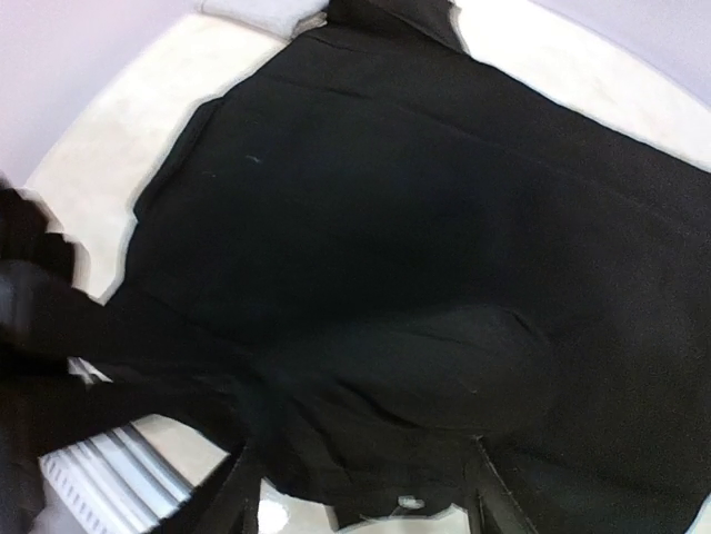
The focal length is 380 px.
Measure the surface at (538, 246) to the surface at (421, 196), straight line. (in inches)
Just about 4.3 in.
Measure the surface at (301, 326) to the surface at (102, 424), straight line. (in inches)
Just about 8.8 in.
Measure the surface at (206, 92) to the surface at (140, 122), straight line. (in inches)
Just about 3.7 in.
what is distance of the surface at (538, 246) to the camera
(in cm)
I'd estimate 29.7 cm.
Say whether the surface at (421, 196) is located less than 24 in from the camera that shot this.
Yes.
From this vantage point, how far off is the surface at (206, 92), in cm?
I'd estimate 40.0 cm.
